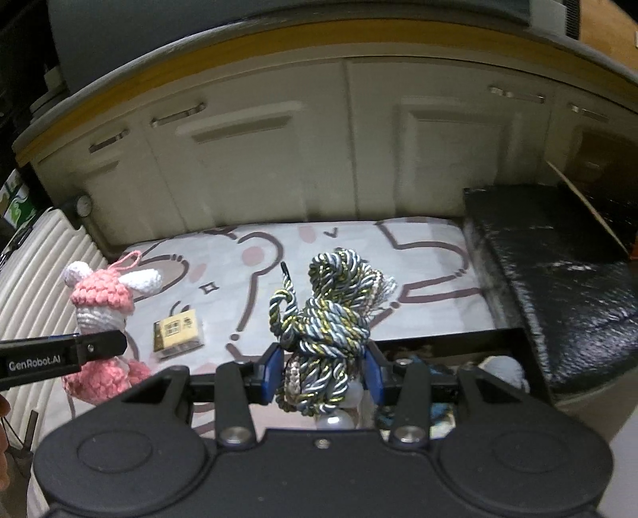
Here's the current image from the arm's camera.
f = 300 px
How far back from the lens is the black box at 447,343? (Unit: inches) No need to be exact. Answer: 10 in.
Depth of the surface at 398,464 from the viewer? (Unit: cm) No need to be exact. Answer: 5 cm.
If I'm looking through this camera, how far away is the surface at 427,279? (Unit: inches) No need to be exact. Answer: 16 in.
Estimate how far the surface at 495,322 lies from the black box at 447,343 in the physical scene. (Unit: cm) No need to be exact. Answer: 11 cm.
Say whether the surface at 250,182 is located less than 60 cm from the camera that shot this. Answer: Yes.
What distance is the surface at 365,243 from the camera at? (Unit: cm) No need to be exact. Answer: 45 cm.
